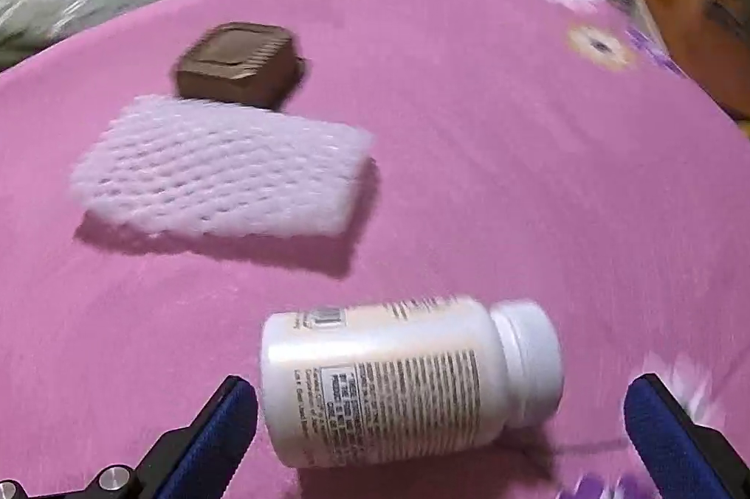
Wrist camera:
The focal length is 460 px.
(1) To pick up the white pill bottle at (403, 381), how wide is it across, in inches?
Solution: 1.8 inches
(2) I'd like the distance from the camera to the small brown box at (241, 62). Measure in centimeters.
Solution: 21.4 centimeters
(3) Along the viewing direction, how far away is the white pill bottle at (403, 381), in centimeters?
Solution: 11.8 centimeters
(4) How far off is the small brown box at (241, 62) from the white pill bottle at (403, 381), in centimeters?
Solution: 19.4 centimeters
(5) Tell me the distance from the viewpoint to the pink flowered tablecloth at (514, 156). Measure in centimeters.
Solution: 23.0 centimeters
